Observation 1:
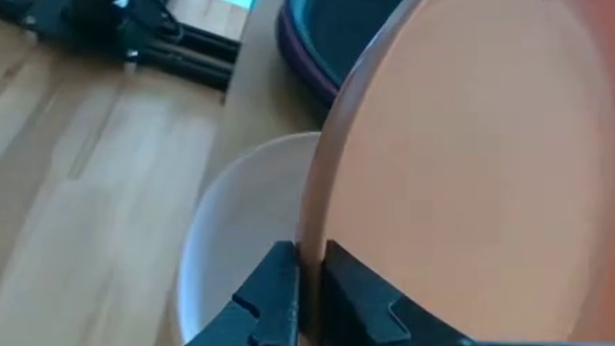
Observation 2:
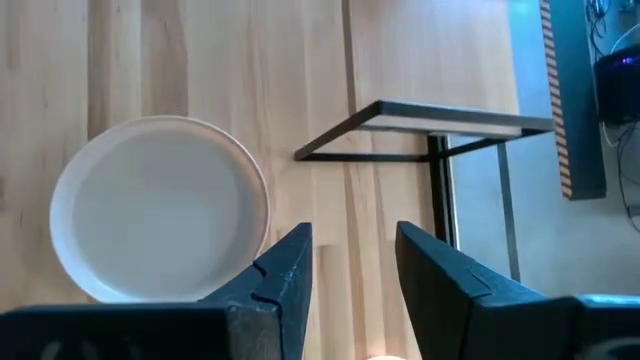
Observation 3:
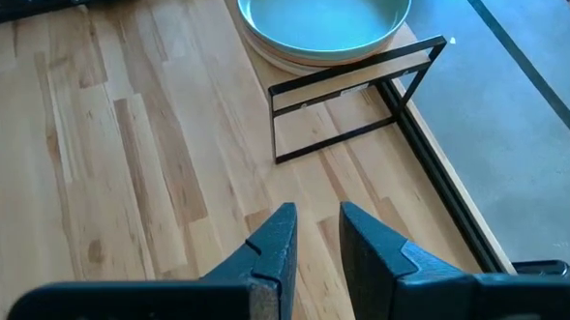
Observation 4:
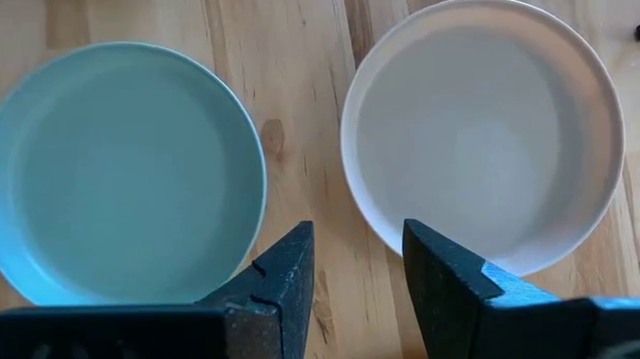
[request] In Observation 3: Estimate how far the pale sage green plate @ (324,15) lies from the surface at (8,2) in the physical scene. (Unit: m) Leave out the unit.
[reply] 0.538
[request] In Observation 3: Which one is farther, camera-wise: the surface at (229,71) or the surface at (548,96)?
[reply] surface at (548,96)
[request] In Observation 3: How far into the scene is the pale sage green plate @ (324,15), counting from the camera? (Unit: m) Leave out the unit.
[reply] 0.346
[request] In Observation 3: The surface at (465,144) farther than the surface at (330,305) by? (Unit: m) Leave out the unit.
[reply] 1.009
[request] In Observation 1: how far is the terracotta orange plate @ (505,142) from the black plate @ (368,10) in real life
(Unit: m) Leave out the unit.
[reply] 0.226
